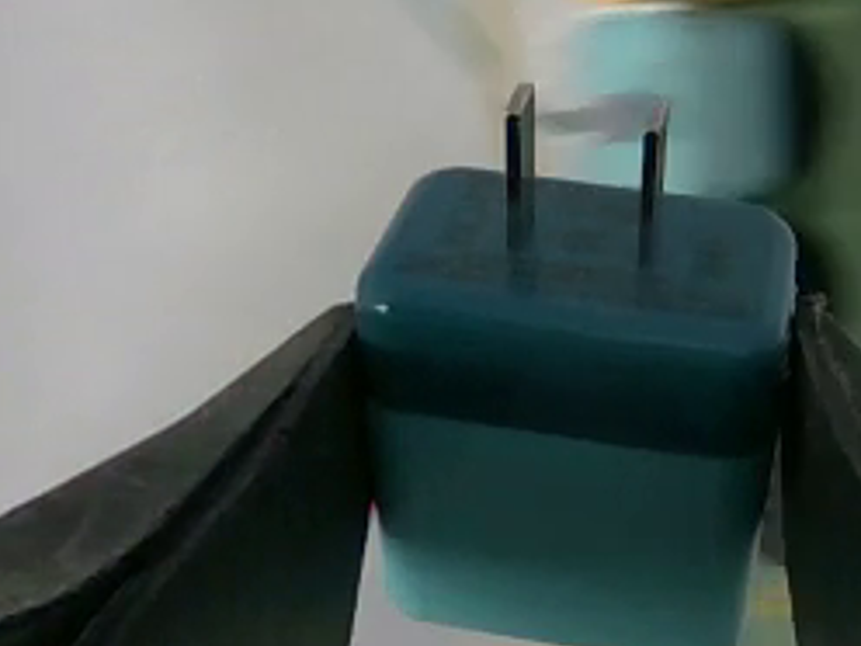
If I push the teal plug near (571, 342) from its right side, will it move toward the centre or away from the centre of the photo? Return JSON. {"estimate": "toward the centre"}
One statement says the teal plug is right of the image centre; another says it is left. Which should be accepted, the second or the first? Return JSON. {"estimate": "the first"}
